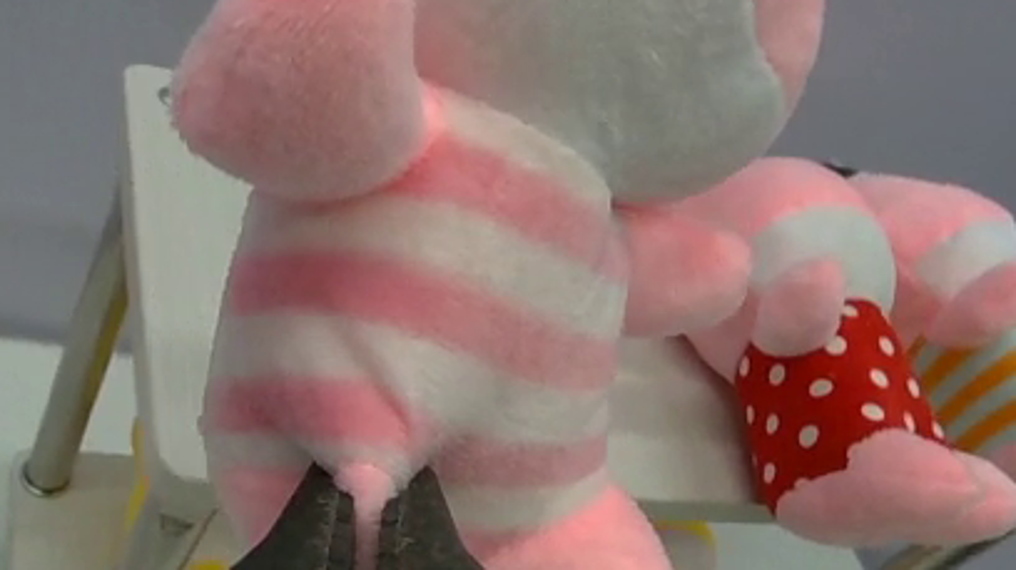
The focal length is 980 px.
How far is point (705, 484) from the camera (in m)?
0.383
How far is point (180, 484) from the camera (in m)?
0.284
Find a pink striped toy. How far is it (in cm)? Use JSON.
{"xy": [521, 8], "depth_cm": 12.7}
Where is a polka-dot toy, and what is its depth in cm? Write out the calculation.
Position in the image: (815, 404)
Edges: (749, 429), (906, 367)
Size in the image = sqrt((906 - 749)**2 + (429 - 367)**2) = 169 px
Physical size ~ 6.3 cm
Depth = focal length * physical size / size in the image = 980 * 6.3 / 169 = 36.5 cm
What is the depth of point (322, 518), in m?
0.114
